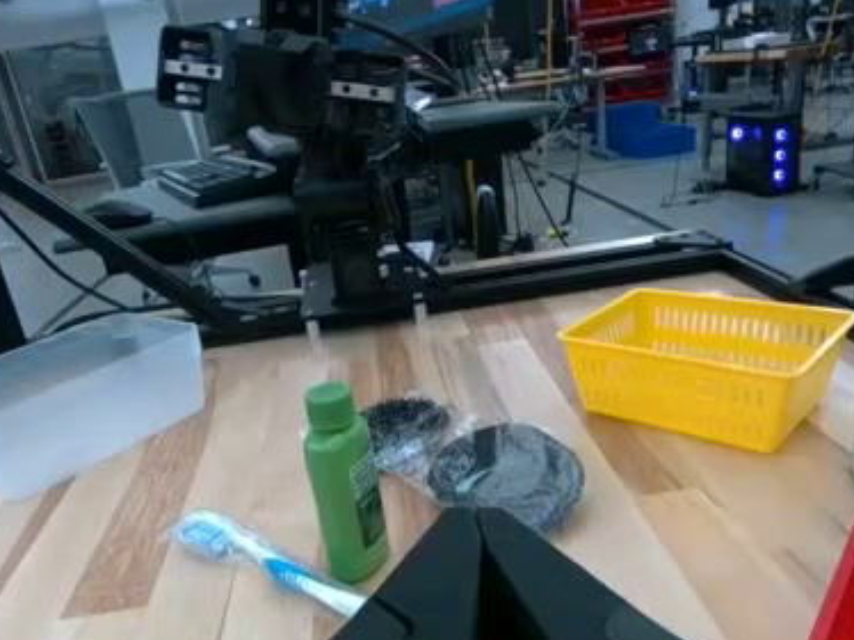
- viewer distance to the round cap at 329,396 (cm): 34.4
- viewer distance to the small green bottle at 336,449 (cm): 34.4
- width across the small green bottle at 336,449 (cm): 3.2
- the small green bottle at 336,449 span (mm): 100
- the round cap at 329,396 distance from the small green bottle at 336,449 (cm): 2.5
